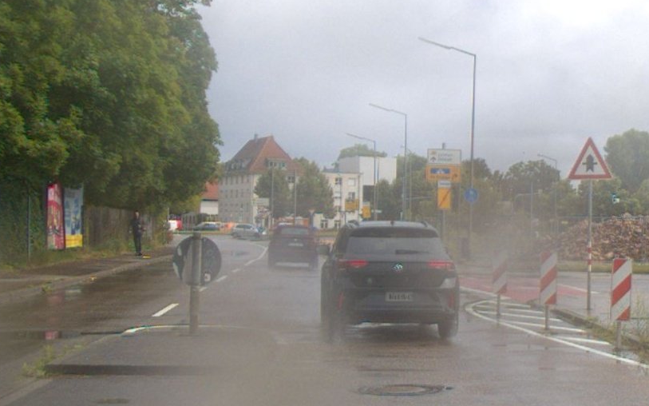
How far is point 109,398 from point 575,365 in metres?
10.5

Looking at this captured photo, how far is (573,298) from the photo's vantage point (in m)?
19.0

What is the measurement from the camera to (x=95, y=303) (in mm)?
6426

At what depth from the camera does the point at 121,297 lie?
6.37m

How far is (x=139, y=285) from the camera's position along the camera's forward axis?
6431 millimetres

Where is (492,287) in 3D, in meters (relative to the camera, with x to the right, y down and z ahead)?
(2.90, 1.39, 22.17)

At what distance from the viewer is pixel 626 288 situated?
15.9 metres

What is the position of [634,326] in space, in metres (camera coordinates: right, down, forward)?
(4.57, 1.74, 18.67)

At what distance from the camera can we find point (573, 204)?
19071 mm

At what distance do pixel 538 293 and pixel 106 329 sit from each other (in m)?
13.4

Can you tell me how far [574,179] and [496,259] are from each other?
3.54m

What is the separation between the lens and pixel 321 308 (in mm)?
16582

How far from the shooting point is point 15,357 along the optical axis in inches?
256

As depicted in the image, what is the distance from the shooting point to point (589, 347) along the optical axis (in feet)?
52.7

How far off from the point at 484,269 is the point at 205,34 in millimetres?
47927

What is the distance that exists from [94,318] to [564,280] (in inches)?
532

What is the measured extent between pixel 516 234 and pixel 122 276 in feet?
54.3

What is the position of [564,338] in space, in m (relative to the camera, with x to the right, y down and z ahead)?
(3.58, 1.93, 18.98)
